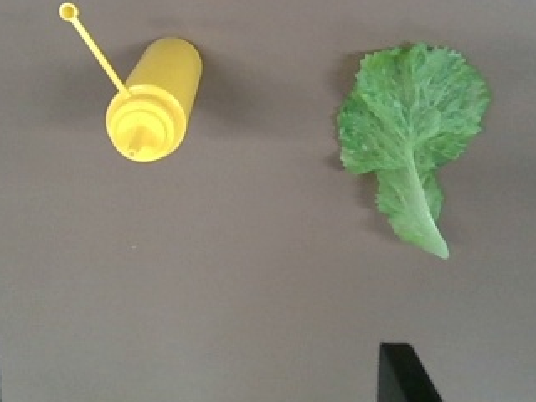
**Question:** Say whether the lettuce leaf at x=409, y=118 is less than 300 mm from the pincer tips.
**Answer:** no

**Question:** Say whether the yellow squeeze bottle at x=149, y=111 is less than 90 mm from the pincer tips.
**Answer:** no

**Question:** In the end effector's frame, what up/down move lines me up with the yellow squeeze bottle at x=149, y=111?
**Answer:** 42 mm up

